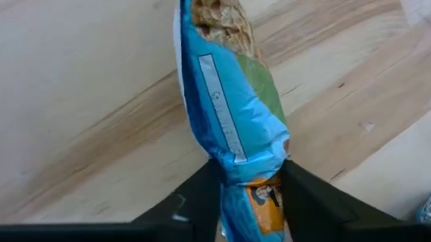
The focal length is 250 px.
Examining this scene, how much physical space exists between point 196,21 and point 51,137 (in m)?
0.069

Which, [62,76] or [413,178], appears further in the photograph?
[413,178]

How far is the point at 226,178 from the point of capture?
84 mm

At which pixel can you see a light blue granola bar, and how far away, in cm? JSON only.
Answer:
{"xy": [233, 116], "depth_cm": 7.5}

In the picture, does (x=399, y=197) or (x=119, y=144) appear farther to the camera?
(x=399, y=197)

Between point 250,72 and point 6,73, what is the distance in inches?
3.28

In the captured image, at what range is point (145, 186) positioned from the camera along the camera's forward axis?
102mm

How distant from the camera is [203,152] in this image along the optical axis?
4.02 inches

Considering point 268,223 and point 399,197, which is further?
point 399,197

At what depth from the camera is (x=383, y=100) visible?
108 mm

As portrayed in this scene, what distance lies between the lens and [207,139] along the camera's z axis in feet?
0.267

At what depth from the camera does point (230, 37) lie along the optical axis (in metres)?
0.072

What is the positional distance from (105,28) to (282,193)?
87 mm

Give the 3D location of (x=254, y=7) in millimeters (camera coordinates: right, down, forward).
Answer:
(15, -43, 95)

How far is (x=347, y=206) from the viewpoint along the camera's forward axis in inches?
2.47

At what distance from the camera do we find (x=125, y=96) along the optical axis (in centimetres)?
9.5

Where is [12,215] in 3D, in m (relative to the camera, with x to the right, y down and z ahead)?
(-0.077, 0.036, 0.097)
